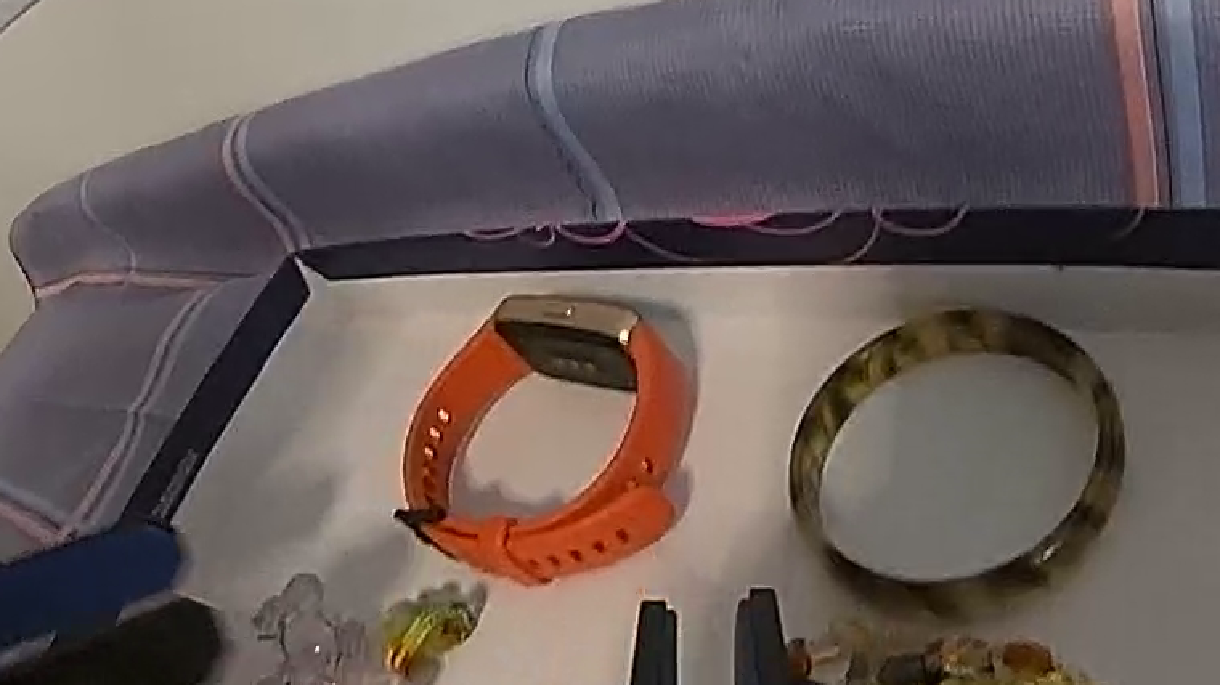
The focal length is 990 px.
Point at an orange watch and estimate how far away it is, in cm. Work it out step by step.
Pixel: (602, 344)
Edge pixels: (527, 581), (564, 299)
Size in the image = sqrt((564 - 527)**2 + (581 - 299)**2) = 284 px
Physical size ~ 6.1 cm
Distance = focal length * physical size / size in the image = 990 * 6.1 / 284 = 21.3 cm
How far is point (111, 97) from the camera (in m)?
0.41
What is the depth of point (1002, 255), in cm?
17.5
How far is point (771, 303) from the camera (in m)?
0.21
